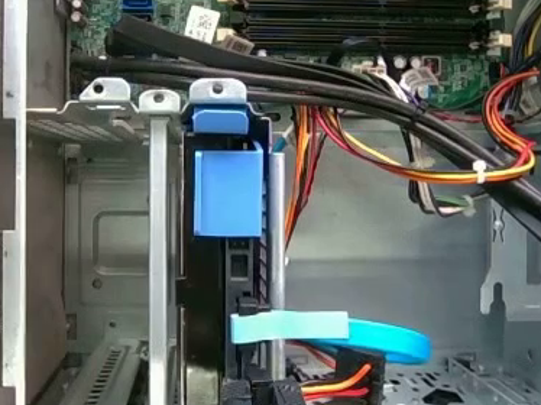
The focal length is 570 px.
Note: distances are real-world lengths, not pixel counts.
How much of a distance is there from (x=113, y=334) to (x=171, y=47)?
168 mm

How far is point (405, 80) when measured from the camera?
1.029 ft

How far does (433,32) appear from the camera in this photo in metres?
0.320

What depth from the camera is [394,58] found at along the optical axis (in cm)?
31.5

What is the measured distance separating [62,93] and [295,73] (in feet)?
0.420

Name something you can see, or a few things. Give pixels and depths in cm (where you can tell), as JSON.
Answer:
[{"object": "disk", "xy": [224, 261], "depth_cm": 17.9}, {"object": "blue data cable", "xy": [343, 334]}]

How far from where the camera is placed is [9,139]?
0.516 feet

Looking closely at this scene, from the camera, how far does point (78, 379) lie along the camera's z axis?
0.842 ft

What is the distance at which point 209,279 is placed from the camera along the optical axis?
177mm

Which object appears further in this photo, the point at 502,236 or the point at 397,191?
the point at 397,191

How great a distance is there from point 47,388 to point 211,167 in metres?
0.149

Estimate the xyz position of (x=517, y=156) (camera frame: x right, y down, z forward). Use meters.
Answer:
(0.113, -0.021, 0.270)

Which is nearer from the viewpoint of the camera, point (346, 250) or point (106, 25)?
point (106, 25)

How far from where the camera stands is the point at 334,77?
0.845ft

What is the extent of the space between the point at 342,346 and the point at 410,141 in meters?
0.123

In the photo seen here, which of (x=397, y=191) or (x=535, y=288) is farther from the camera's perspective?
(x=397, y=191)

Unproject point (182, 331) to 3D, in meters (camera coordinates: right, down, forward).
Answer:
(-0.027, 0.040, 0.178)

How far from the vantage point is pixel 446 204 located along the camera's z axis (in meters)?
0.307
